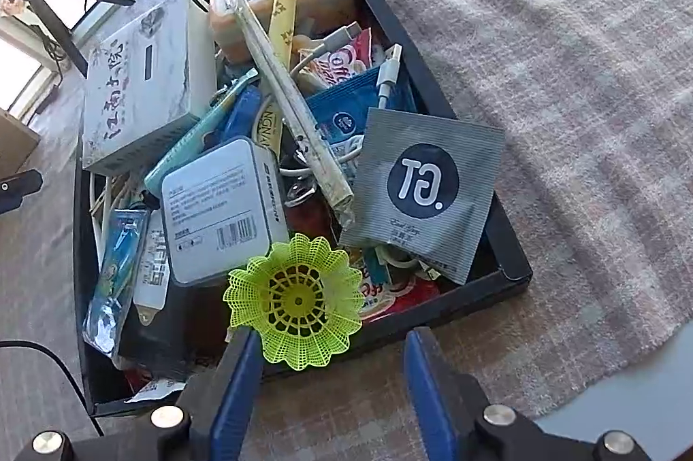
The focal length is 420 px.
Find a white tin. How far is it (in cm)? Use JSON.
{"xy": [222, 211], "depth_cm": 21.3}
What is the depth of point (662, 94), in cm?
19.7
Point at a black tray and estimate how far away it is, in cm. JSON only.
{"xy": [474, 299], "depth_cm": 18.3}
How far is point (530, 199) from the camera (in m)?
0.22
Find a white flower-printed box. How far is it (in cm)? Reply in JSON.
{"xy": [141, 95], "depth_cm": 27.3}
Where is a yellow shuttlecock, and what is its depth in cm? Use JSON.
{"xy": [297, 302], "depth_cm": 19.8}
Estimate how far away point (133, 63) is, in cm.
28.3
